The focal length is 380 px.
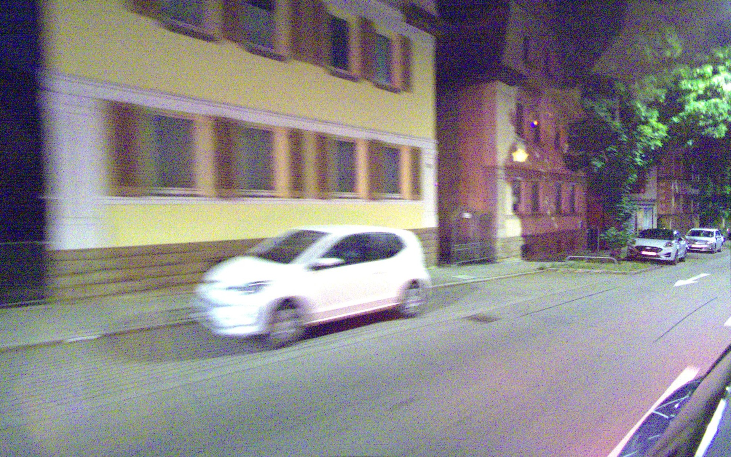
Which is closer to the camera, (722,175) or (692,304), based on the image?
(692,304)

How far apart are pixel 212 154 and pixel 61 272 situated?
3127 millimetres

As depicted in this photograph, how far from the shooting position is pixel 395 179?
37.9 ft

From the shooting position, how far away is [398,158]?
457 inches

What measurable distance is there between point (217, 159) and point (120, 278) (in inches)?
106

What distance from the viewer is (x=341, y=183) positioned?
403 inches

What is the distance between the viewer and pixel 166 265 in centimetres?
695

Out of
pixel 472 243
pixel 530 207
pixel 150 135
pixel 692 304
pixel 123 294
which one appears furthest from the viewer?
pixel 530 207

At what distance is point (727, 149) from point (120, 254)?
4805cm

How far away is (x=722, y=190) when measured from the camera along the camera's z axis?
31582 mm

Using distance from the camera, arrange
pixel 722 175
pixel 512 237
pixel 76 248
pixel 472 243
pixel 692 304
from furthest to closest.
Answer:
pixel 722 175, pixel 512 237, pixel 472 243, pixel 692 304, pixel 76 248

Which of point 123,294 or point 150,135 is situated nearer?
point 123,294

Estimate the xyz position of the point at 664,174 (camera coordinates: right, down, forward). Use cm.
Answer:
(2722, -425, 3379)

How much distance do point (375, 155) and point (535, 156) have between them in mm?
9556

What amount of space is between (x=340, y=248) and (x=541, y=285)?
600 cm

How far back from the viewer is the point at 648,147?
14.1 meters

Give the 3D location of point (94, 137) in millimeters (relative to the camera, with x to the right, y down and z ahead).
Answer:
(-4420, -1383, 6288)

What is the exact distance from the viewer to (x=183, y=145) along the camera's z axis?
24.9ft

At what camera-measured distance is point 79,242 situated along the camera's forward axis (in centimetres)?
614

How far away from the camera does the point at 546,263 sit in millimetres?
14382

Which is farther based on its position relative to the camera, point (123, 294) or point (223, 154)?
point (223, 154)

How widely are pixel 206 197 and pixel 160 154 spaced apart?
115cm

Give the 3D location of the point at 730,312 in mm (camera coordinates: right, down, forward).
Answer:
(6637, 1528, 6790)
